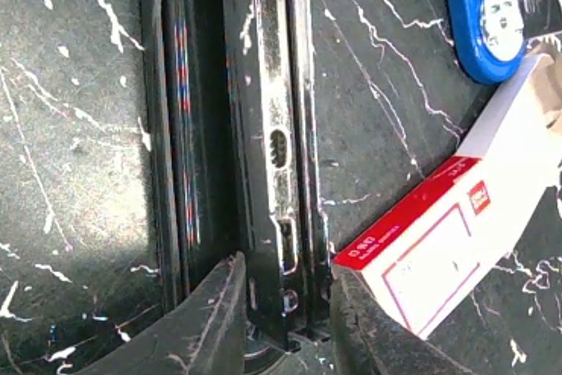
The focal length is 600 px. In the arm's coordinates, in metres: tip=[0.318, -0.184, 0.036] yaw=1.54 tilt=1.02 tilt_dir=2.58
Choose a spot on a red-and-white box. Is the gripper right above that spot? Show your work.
Red-and-white box: pixel (429, 252)
Going straight down, the gripper lands at: (286, 279)
Gap right in the image ≈ 0.061 m
Gap up in the image ≈ 0.001 m
Image right, in the arm's axes = (cos(yaw), sin(yaw)) = (cos(1.54), sin(1.54)) = (0.031, 1.000)
Image up, in the arm's axes = (-sin(yaw), cos(yaw)) = (-1.000, 0.031)
Move = gap right * image right + gap up * image up = 0.061 * (0.031, 1.000) + 0.001 * (-1.000, 0.031) = (0.001, 0.061) m
New position = tip + move = (0.318, -0.184) + (0.001, 0.061) = (0.319, -0.123) m
Length of the move = sqrt(0.001^2 + 0.061^2) = 0.061 m
Lined up (within 0.02 m)? 0.061 >= 0.02, so no
